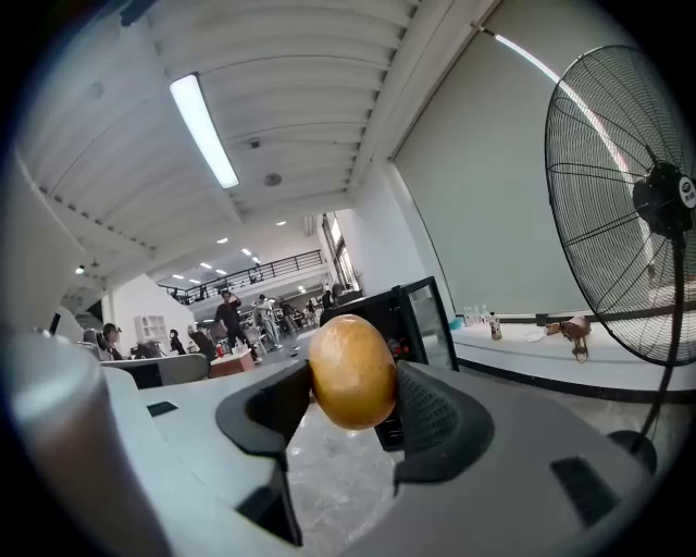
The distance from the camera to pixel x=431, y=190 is 1.64 meters.
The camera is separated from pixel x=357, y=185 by 2.68 meters.
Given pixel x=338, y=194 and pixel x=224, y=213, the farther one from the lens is pixel x=338, y=194.
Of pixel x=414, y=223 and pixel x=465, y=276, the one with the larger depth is pixel x=414, y=223.
